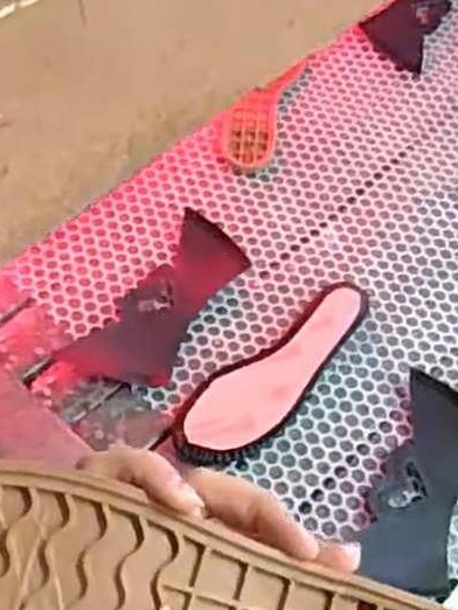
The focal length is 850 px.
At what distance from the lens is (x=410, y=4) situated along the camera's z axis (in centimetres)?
106.6

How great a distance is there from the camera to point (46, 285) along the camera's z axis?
0.834m

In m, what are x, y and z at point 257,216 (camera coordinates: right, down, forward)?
(0.030, -0.092, 0.895)

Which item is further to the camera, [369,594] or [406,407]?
[406,407]

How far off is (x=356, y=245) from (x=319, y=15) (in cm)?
22.9

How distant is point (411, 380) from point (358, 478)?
11.4 centimetres

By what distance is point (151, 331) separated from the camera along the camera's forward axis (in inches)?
31.66

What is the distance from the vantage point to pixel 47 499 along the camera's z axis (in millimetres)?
278

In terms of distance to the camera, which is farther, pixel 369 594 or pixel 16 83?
pixel 16 83

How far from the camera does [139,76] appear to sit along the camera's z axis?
667mm

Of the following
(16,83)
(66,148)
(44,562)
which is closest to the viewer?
(44,562)

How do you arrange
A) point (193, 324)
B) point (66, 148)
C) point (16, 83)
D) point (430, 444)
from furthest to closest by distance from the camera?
point (193, 324) → point (430, 444) → point (66, 148) → point (16, 83)

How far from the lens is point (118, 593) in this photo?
27.4 cm

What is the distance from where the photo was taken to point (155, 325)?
0.808 meters

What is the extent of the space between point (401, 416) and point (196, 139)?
0.384 metres

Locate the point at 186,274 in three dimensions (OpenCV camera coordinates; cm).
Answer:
(-4.2, -3.0, 83.9)

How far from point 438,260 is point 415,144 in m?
0.165

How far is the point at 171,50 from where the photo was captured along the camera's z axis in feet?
2.212

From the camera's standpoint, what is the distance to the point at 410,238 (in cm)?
87.8

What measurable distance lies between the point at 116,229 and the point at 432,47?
473 mm

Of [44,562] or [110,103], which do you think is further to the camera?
[110,103]

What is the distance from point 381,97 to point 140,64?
417mm

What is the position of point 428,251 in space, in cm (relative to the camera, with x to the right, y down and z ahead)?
(20.5, -5.5, 86.7)
